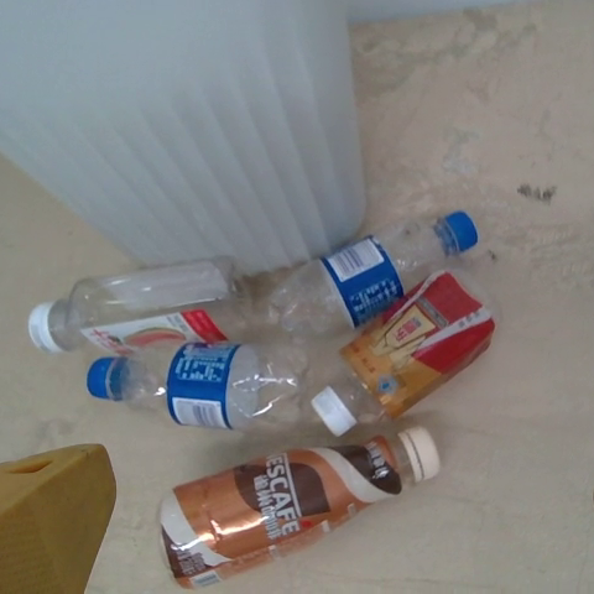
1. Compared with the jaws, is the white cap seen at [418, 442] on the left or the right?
I'm going with right.
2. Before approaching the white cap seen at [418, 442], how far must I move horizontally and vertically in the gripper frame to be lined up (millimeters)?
Go 39 millimeters right and 141 millimeters down.
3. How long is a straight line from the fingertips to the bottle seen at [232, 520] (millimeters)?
Estimated at 202 millimeters.
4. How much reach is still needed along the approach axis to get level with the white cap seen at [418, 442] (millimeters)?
I'd say 156 millimeters.
